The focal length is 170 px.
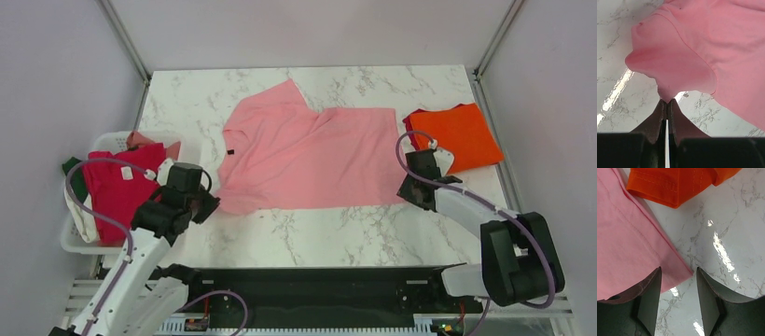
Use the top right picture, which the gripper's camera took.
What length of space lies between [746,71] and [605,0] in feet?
0.885

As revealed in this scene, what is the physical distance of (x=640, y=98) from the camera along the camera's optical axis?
25.5cm

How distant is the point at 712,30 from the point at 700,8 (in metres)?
0.045

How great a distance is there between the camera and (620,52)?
22.0cm

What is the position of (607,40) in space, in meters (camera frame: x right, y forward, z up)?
(-0.091, 0.208, 0.053)

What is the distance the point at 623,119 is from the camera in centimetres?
25.4

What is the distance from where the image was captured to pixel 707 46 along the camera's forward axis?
0.913 feet

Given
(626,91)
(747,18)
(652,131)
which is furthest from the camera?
(747,18)

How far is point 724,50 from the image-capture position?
30.1 cm

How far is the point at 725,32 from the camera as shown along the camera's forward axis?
0.289m

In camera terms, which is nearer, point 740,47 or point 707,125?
point 740,47

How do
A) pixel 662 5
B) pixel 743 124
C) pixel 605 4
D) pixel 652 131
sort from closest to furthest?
pixel 652 131
pixel 605 4
pixel 662 5
pixel 743 124

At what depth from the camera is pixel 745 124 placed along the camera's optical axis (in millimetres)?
403

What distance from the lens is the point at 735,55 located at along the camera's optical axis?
0.315 meters

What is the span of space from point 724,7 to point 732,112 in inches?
8.03

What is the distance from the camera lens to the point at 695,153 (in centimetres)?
3.2

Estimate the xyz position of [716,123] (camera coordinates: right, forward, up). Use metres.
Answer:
(0.070, 0.354, -0.078)

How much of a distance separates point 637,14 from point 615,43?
4.6 centimetres

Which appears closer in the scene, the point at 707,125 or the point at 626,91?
the point at 626,91

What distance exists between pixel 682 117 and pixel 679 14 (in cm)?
16.8

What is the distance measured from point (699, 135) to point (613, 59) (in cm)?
17.9

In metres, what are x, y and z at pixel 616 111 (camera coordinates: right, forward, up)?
(-0.092, 0.244, -0.039)

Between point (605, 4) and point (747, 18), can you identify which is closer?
point (605, 4)
